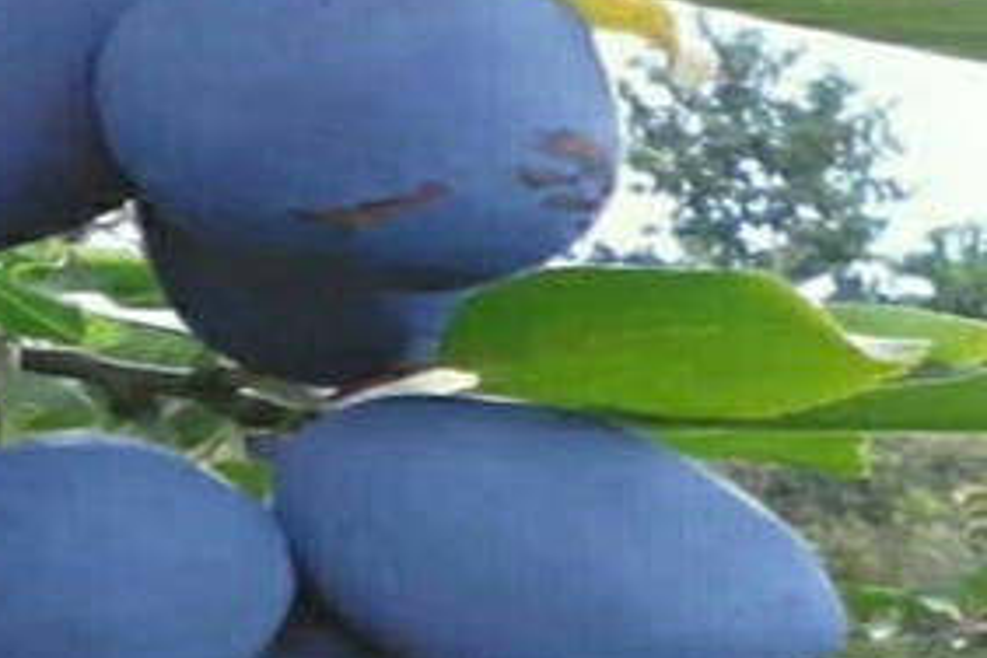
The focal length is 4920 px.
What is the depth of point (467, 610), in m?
0.439
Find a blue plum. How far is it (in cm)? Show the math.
Position in the image: (551, 565)
Edge pixels: (278, 481), (838, 649)
Size in pixels = sqrt((838 - 278)^2 + (649 - 481)^2) = 585 px
Actual size: about 5.3 cm
Distance from the camera = focal length * actual size / size in pixels = 4920 * 5.3 / 585 = 44.6 cm
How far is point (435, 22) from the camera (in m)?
0.432
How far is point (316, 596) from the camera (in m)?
0.451
